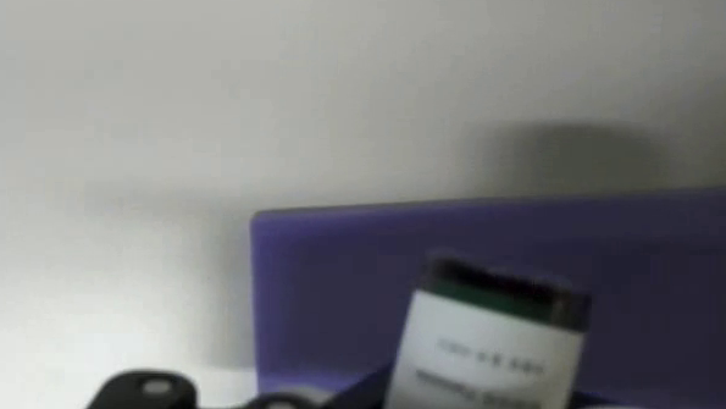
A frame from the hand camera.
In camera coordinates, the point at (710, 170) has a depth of 188 mm.
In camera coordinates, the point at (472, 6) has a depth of 185 mm.
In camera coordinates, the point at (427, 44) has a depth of 185 mm.
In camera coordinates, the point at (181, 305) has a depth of 186 mm.
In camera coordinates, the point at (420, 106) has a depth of 186 mm.
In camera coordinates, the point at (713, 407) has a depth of 189 mm.
